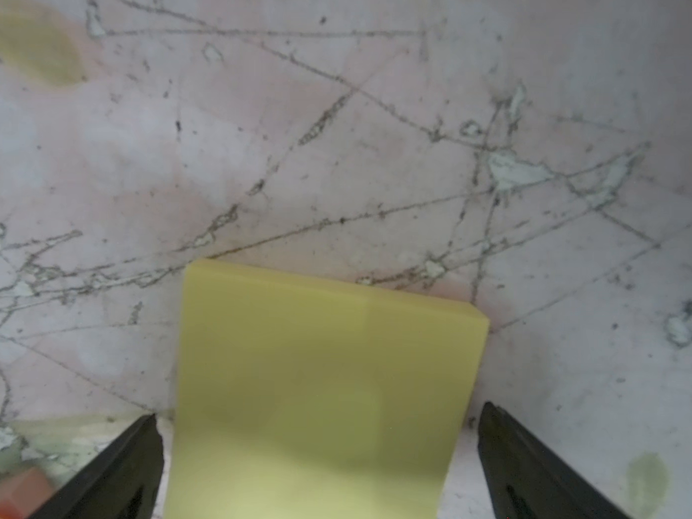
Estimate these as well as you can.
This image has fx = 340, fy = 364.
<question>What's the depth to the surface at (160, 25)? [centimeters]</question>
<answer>Approx. 7.5 cm.</answer>
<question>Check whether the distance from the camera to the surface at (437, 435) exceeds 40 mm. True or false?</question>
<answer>True.</answer>
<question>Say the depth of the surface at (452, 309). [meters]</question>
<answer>Approx. 0.090 m.</answer>
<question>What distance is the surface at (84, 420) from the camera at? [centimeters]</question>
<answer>Approx. 10.1 cm.</answer>
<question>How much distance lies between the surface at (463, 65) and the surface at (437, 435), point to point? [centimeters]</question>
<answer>Approx. 8.9 cm.</answer>
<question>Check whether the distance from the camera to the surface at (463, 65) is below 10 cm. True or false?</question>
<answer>True.</answer>
